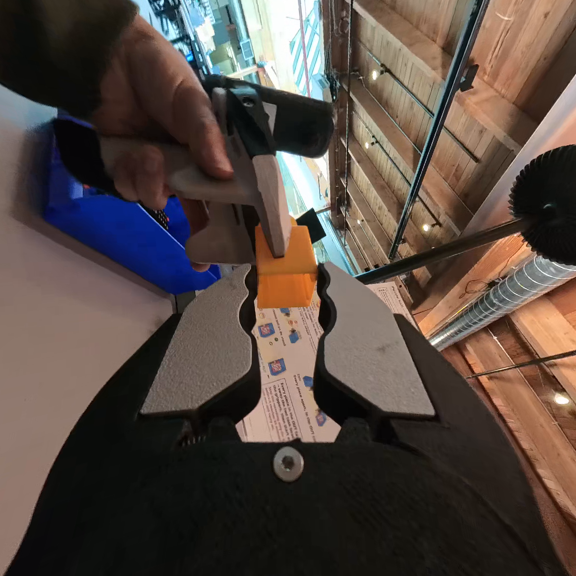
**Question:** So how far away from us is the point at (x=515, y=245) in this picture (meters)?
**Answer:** 2.297 m

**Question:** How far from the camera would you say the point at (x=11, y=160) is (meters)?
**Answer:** 0.277 m

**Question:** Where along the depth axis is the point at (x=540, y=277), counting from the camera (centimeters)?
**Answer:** 192.2 cm

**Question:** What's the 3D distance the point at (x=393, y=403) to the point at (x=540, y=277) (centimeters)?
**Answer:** 261.2 cm

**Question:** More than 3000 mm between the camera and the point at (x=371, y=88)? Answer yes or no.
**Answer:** yes

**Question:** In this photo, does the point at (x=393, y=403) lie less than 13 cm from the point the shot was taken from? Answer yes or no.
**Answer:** yes

